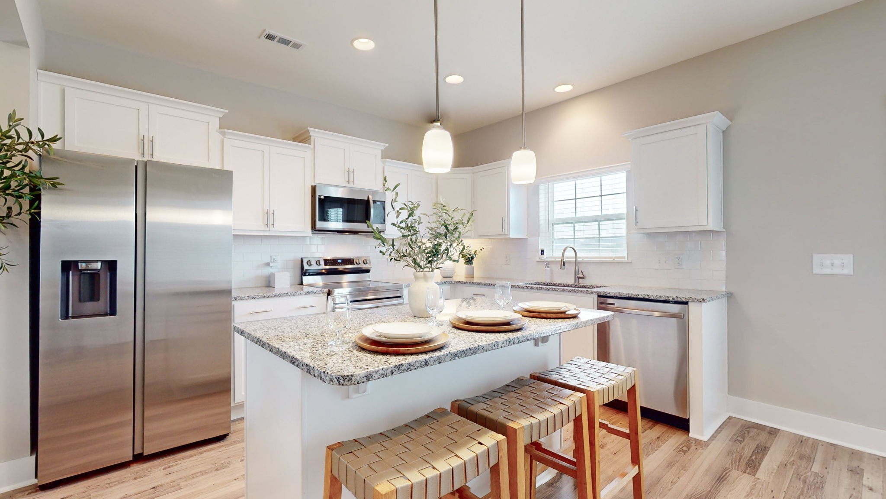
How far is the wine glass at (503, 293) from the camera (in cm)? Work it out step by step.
Endpoints: (503, 281), (503, 308)
Real size ~ 12.8 cm
Size in pixels = 308 - 281 = 27 px
Focal length ~ 400 px
Depth = focal length * real size / size in pixels = 400 * 12.8 / 27 = 189.6 cm
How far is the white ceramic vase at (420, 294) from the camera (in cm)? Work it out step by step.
Endpoints: (425, 271), (417, 317)
Real size ~ 20.8 cm
Size in pixels = sqrt((425 - 417)**2 + (317 - 271)**2) = 47 px
Depth = focal length * real size / size in pixels = 400 * 20.8 / 47 = 177.0 cm
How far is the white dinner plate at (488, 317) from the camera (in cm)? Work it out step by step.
Endpoints: (456, 316), (521, 316)
Real size ~ 26.3 cm
Size in pixels = 521 - 456 = 65 px
Depth = focal length * real size / size in pixels = 400 * 26.3 / 65 = 161.8 cm
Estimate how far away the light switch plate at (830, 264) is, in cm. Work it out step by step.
Endpoints: (812, 264), (853, 264)
Real size ~ 26.3 cm
Size in pixels = 853 - 812 = 41 px
Depth = focal length * real size / size in pixels = 400 * 26.3 / 41 = 256.6 cm
